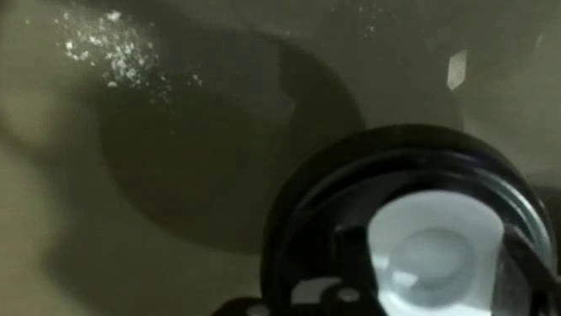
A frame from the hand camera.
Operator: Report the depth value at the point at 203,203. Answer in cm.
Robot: 28.0 centimetres
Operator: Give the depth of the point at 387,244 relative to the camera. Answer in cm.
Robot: 16.4 centimetres
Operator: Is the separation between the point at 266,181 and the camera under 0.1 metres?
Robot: No
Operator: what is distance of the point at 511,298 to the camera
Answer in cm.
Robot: 15.1 centimetres
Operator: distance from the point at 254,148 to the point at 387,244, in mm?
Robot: 116 millimetres
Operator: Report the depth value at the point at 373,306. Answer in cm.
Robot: 12.3 centimetres
